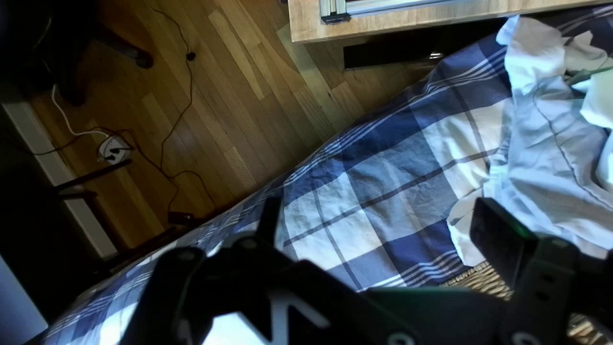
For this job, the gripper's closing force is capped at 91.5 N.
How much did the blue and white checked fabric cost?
I can't tell the price of the checked fabric from the photo.
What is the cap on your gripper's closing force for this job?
It's 91.5 N.
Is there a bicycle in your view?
No, I don't see a bicycle.
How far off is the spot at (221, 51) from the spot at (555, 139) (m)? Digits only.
1.25
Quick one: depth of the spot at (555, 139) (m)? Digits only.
0.44
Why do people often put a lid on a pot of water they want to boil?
A lid traps heat, so the water boils sooner.
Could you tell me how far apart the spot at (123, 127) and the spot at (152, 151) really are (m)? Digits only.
0.17
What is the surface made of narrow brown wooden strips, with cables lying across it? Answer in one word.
Floor
